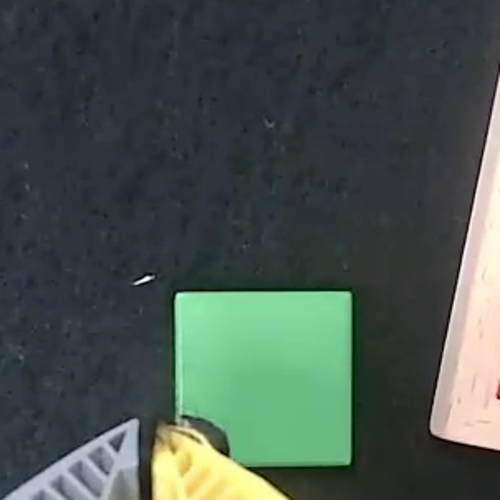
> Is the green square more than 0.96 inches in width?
yes
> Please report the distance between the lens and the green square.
5.9 inches
